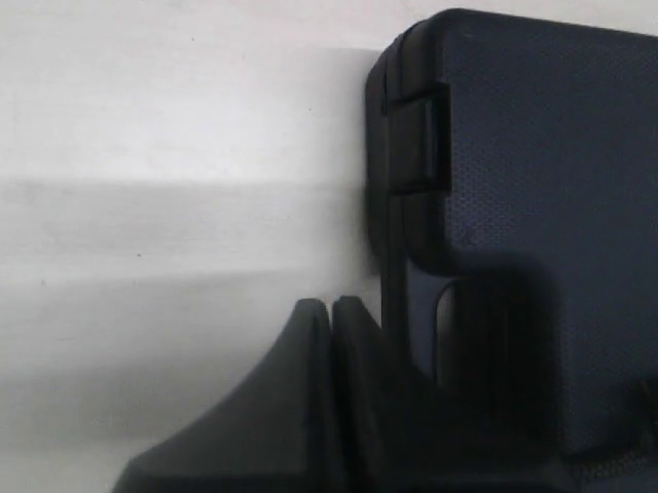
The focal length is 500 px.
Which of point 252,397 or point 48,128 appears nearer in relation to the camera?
point 252,397

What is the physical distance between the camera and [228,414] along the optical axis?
0.227 feet

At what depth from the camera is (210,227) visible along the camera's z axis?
0.182m

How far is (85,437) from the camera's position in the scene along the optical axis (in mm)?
169

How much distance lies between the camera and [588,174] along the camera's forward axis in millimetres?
160

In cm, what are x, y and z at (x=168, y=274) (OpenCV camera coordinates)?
(-5.6, 1.8, 17.7)

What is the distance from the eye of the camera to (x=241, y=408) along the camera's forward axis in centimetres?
7.1

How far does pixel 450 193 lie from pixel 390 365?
0.077 m

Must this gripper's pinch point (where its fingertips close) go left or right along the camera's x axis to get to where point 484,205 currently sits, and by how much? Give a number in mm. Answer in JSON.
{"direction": "right", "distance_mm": 45}

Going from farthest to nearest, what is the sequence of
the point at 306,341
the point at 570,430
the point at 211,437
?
the point at 570,430 > the point at 306,341 > the point at 211,437

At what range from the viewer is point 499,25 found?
0.155m

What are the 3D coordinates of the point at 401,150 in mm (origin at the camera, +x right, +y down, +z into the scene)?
(24, -24, 163)

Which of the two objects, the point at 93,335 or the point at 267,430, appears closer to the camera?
the point at 267,430

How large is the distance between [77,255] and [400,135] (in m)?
0.113

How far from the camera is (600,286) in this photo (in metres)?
0.159

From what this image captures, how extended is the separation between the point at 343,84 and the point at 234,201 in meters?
0.062

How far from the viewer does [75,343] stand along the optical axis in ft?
0.553

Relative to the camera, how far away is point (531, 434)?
15.9 centimetres

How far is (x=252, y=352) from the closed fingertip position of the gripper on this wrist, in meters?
0.074

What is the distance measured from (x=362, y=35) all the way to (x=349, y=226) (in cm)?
7.5

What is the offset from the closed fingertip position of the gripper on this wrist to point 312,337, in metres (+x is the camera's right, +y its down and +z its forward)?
(-0.004, -0.011, -0.025)

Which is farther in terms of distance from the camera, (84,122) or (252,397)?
(84,122)

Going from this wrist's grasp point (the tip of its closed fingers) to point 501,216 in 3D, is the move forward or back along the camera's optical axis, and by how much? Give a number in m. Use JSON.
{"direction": "forward", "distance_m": 0.032}

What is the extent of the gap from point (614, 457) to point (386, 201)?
10.6 centimetres

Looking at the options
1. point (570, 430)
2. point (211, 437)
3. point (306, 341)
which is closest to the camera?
point (211, 437)

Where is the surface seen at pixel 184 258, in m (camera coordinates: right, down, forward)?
(-0.050, 0.012, 0.179)
